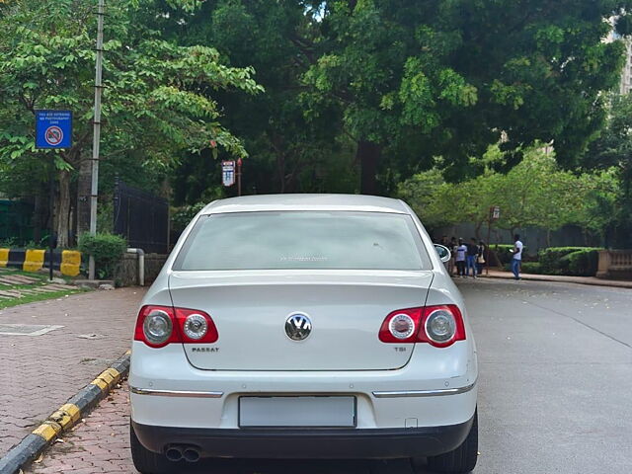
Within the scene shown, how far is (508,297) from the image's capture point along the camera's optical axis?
1631 cm

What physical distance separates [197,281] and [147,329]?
13.5 inches

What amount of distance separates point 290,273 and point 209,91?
1756 centimetres

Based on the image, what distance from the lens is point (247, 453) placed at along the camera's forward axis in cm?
344

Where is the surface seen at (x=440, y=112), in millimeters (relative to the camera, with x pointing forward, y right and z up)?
(16156, 2804, 2804)

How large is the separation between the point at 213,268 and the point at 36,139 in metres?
10.7

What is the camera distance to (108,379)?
242 inches

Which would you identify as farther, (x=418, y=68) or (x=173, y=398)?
(x=418, y=68)

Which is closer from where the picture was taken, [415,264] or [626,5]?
[415,264]

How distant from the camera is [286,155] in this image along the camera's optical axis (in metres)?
28.7

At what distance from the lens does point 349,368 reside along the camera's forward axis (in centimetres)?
343

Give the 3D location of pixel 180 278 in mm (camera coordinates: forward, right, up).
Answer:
(3721, -702, -217)

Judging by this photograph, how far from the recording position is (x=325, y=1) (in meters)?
19.2

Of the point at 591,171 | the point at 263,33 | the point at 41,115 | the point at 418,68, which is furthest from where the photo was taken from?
the point at 591,171

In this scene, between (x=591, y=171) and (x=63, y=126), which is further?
(x=591, y=171)

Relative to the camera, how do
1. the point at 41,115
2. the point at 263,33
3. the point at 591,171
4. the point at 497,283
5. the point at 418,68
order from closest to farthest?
the point at 41,115 → the point at 418,68 → the point at 263,33 → the point at 497,283 → the point at 591,171

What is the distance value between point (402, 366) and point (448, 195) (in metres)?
36.6

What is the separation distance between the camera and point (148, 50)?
15.9 metres

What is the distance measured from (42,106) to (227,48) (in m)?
5.14

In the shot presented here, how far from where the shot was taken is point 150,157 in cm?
1825

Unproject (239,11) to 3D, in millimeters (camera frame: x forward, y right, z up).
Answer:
(17828, -1896, 5589)

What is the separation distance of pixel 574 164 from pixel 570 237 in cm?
3077

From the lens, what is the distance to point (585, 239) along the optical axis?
4641 centimetres
